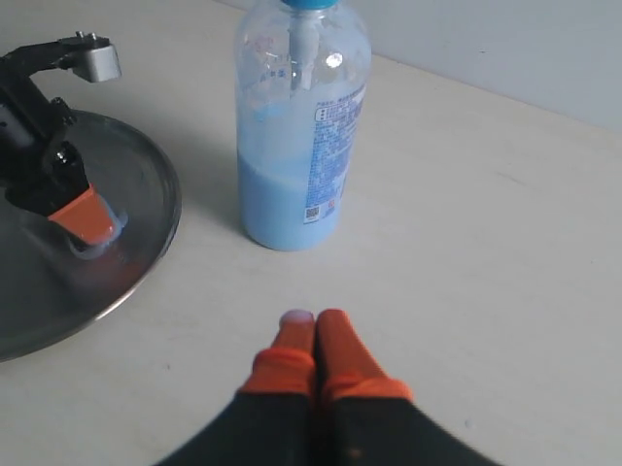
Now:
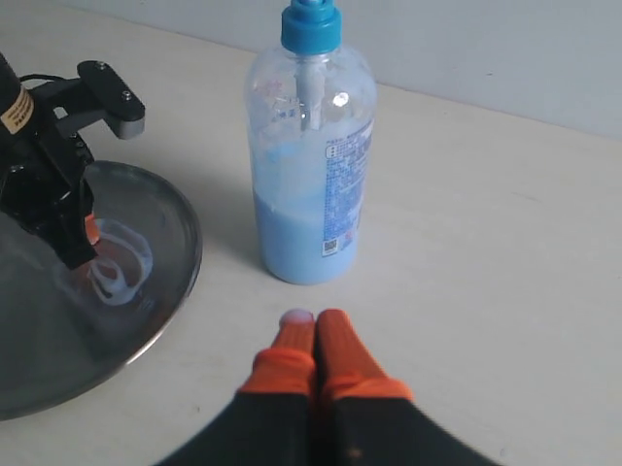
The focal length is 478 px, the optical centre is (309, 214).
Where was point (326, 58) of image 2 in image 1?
[322, 15]
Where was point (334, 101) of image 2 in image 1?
[328, 61]
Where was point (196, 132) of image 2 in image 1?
[180, 87]
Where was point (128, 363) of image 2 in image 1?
[98, 319]
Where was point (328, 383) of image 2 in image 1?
on the gripper
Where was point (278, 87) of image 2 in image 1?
[270, 42]
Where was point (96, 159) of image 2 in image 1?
[73, 108]
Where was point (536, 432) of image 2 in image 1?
[501, 406]
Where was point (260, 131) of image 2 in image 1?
[249, 88]
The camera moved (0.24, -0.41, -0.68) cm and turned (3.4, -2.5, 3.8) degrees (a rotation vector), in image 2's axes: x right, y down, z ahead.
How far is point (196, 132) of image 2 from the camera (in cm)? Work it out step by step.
Same point in image 1: (180, 87)
Lens distortion: small
With the camera's turn undone = (180, 87) rotated by (-3.4, 2.5, -3.8) degrees = (197, 126)
Shift in y = 126 - 132 = -6 px, too small to triangulate
Depth by eye: about 51.6 cm
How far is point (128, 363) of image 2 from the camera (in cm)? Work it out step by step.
Same point in image 1: (98, 319)
Lens distortion: small
With the camera's turn undone = (98, 319) rotated by (-3.4, 2.5, -3.8) degrees = (128, 360)
Shift in y = 360 - 363 = -3 px, too small to triangulate
Depth by eye: about 32.4 cm
